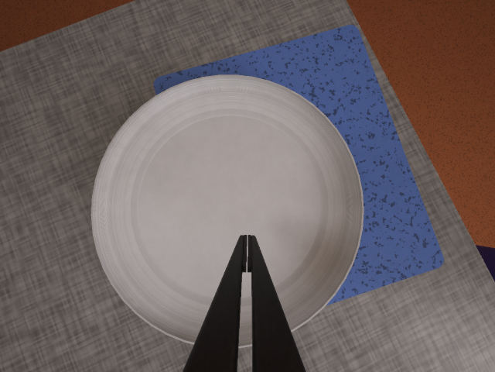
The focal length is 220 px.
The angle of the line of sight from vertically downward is 5°.
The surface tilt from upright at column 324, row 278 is 58°.
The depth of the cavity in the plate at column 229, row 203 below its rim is 0.023 m.
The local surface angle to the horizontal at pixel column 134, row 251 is 21°.
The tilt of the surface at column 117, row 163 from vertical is 55°.
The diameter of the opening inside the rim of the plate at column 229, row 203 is 0.276 m.
